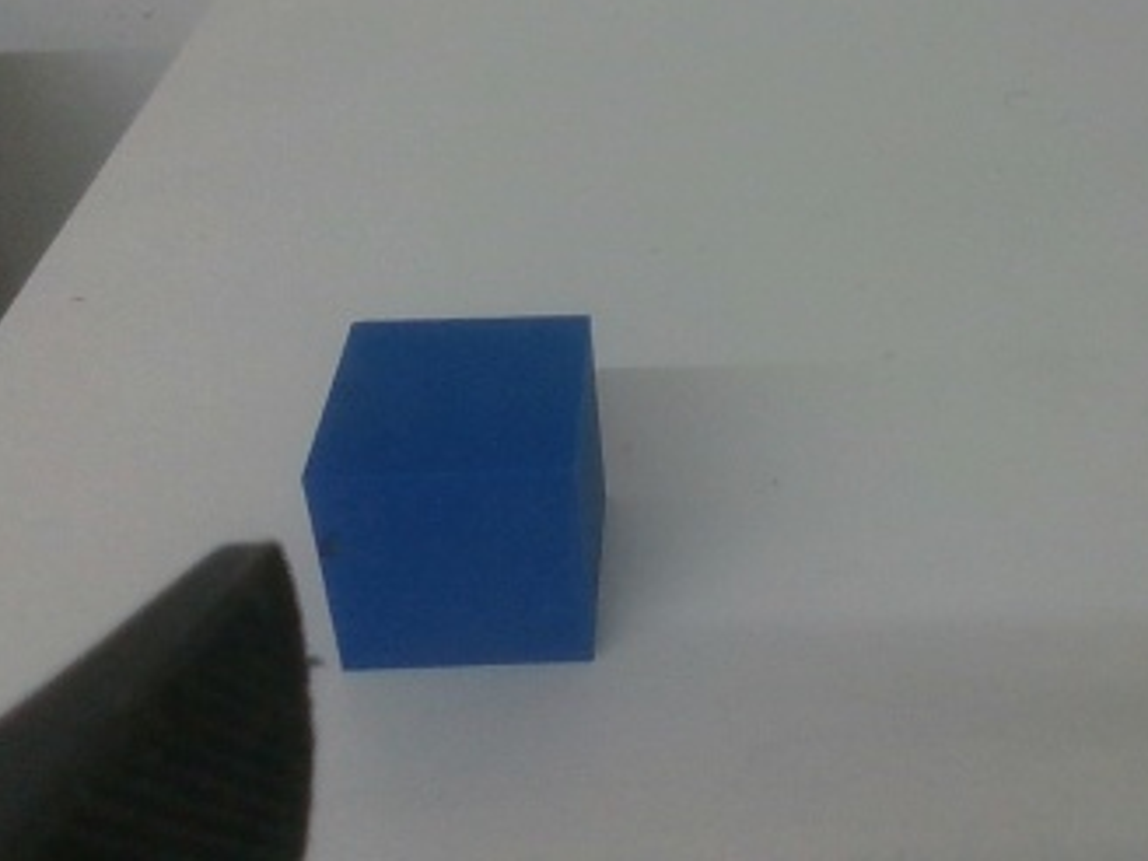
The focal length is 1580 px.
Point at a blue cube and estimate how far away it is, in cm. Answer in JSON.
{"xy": [460, 491], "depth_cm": 30.0}
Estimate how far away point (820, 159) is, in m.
0.50
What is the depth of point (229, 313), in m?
0.43
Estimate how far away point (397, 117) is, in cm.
53.1
